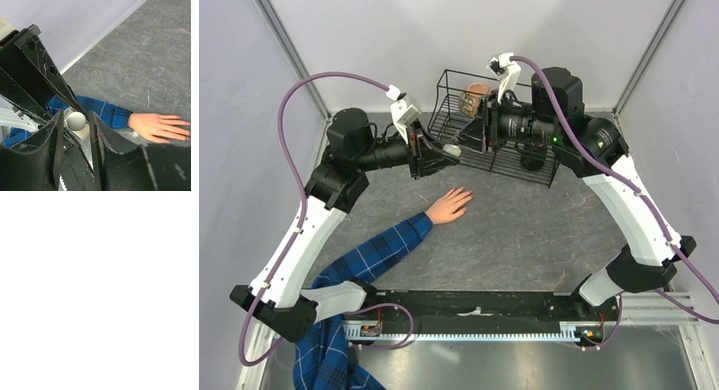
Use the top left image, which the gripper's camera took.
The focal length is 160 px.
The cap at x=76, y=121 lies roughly 1.0 centimetres from the fingertips.
